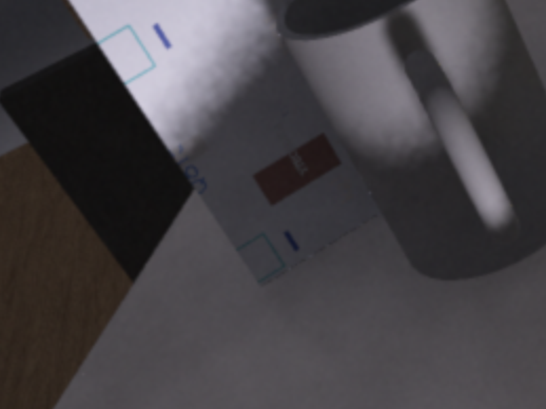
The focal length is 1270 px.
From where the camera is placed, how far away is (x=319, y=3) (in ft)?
1.404

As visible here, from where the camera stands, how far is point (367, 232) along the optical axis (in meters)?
0.475

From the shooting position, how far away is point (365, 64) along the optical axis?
37.9 cm

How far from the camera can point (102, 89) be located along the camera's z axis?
1.005 metres

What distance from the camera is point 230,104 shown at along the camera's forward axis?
45.2 centimetres

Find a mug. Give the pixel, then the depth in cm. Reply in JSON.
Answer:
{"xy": [395, 121], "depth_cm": 38.8}

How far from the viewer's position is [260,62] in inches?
17.68
